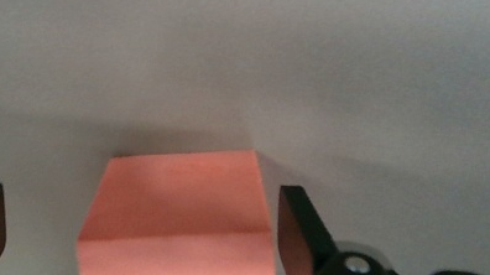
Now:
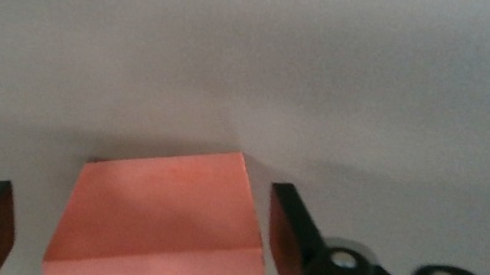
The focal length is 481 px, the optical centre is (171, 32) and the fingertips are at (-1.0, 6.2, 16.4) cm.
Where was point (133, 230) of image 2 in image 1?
[157, 215]
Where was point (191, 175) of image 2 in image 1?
[208, 169]
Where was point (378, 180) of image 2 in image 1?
[380, 177]
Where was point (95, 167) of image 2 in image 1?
[120, 162]
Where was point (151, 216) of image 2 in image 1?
[172, 203]
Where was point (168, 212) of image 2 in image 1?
[187, 200]
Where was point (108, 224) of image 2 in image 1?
[134, 210]
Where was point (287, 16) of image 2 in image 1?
[296, 26]
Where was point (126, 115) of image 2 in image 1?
[148, 114]
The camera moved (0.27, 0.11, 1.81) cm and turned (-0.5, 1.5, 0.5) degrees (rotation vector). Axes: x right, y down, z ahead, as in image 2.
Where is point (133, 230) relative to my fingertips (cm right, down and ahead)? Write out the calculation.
Match in image 1: (157, 215)
Lens distortion: small
Without the rotation = (157, 215) rotated by (0.5, -1.5, -0.5) degrees = (146, 211)
Disparity in y = 211 - 230 = -19 px
Pixels from centre = 211 - 32 = 179 px
Depth = (focal length · move down - pixels from centre · move ahead) / disparity = (481 · 0.11 - 179 · 1.81) / (-19) = (52.91 - 323.99) / (-19) = -271.08 / (-19) = 14.3 cm
Right of the camera = (x - centre x) · depth / focal length = (133 - 171) · 14.3 / 481 = -1.1 cm
Down from the camera = (y - centre y) · depth / focal length = (230 - 32) · 14.3 / 481 = 5.9 cm
Offset = (right, down, depth) - fingertips = (-1.1, 5.9, 14.3) - (-1.0, 6.2, 16.4) = (-0.1, -0.3, -2.1) cm
Between the fingers? yes
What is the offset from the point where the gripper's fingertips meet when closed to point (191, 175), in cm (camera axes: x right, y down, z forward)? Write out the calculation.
Match in image 1: (208, 169)
Lens distortion: small
Without the rotation = (208, 169) rotated by (0.5, -1.5, -0.5) degrees = (196, 164)
Disparity in y = 164 - 175 = -11 px
Pixels from centre = 164 - 32 = 132 px
Depth = (focal length · move down - pixels from centre · move ahead) / disparity = (481 · 0.11 - 132 · 1.81) / (-11) = (52.91 - 238.92) / (-11) = -186.01 / (-11) = 16.9 cm
Right of the camera = (x - centre x) · depth / focal length = (191 - 171) · 16.9 / 481 = 0.7 cm
Down from the camera = (y - centre y) · depth / focal length = (175 - 32) · 16.9 / 481 = 5.0 cm
Offset = (right, down, depth) - fingertips = (0.7, 5.0, 16.9) - (-1.0, 6.2, 16.4) = (1.7, -1.2, 0.5) cm
Between the fingers? maybe
